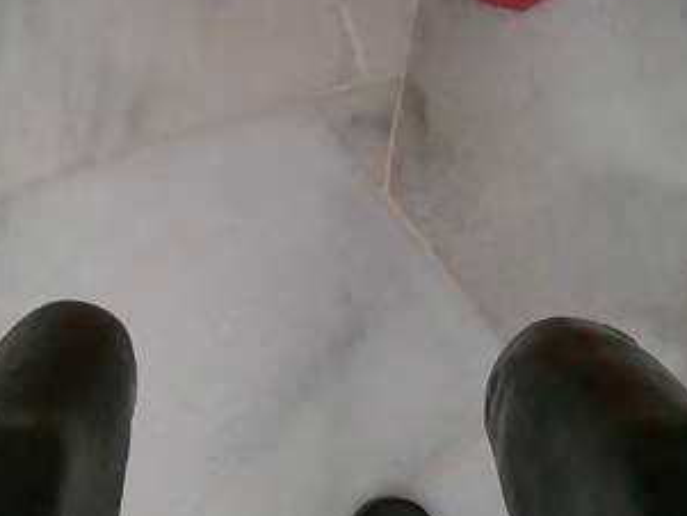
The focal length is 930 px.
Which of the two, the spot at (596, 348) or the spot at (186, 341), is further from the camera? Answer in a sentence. The farther one is the spot at (186, 341).
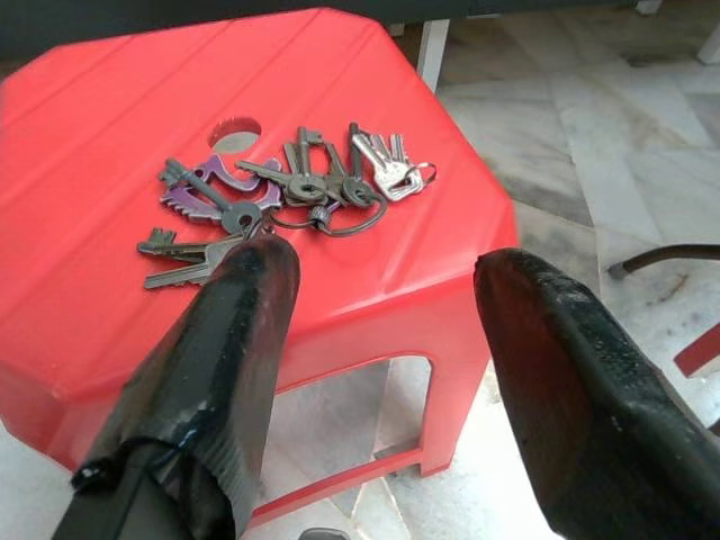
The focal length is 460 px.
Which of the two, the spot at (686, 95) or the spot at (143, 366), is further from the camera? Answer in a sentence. The farther one is the spot at (686, 95).
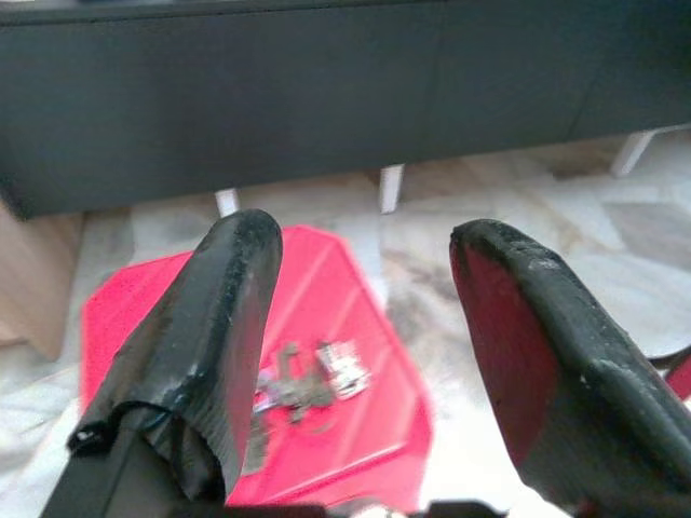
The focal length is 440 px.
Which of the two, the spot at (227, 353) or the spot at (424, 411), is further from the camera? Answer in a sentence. The farther one is the spot at (424, 411).
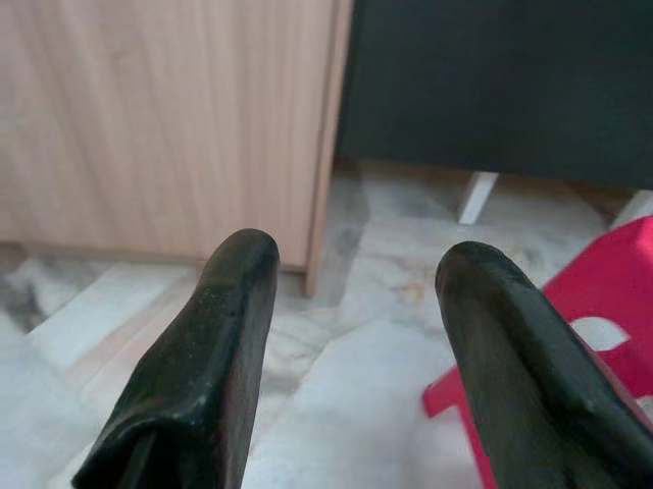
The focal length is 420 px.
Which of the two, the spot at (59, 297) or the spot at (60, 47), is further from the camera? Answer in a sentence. The farther one is the spot at (59, 297).
